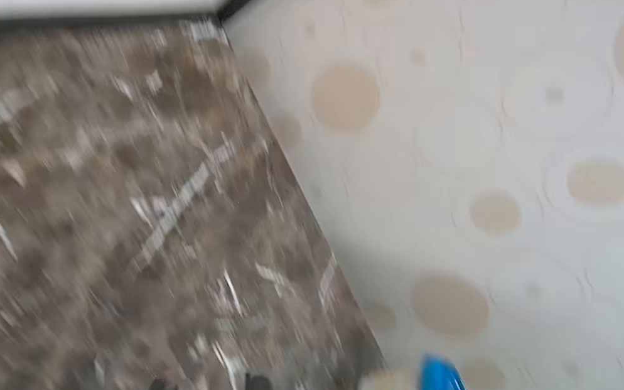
Q: What's the distance from my viewpoint to the spot at pixel column 536, row 113?
A: Approx. 23.6 inches.
Q: What's the distance from my viewpoint to the spot at pixel column 256, row 121?
A: Approx. 23.9 inches.
Q: What's the distance from my viewpoint to the spot at pixel column 528, row 339?
A: Approx. 27.7 inches.
Q: What's the distance from my viewpoint to the spot at pixel column 510, row 185?
A: Approx. 25.1 inches.
Q: What's the distance from my viewpoint to the spot at pixel column 601, row 108?
A: Approx. 22.7 inches.
